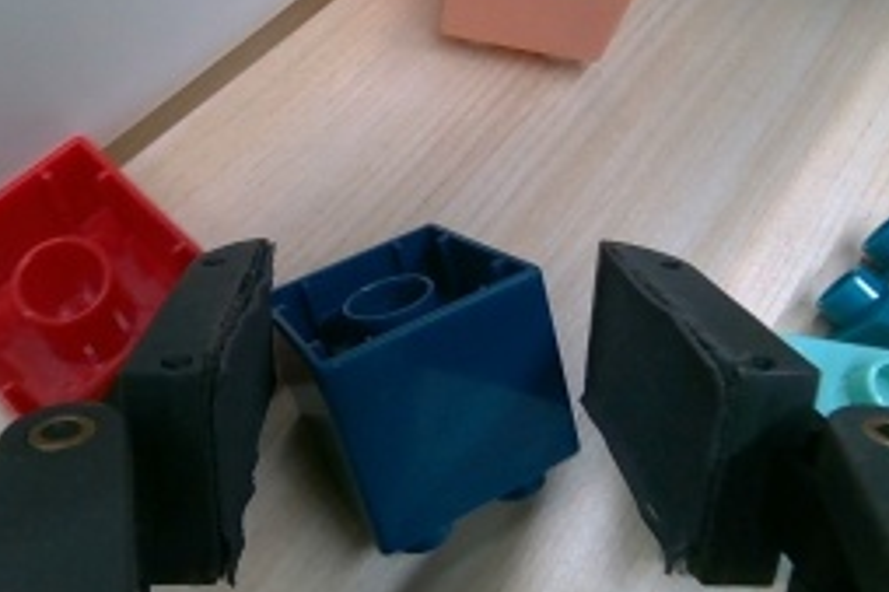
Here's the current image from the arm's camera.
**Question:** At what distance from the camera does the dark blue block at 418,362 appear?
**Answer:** 0.084 m

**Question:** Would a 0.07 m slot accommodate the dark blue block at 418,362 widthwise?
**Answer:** yes

